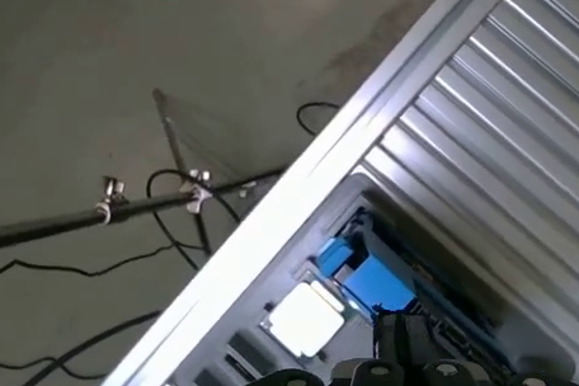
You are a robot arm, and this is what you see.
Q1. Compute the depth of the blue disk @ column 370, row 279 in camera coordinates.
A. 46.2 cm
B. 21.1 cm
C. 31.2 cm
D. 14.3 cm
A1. B. 21.1 cm

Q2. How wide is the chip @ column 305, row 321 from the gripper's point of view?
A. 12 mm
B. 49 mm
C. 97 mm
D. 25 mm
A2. B. 49 mm

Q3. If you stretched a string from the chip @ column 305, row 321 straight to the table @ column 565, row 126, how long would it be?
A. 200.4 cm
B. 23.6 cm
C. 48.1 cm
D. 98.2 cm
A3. B. 23.6 cm

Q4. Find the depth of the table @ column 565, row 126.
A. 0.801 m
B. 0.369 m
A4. B. 0.369 m

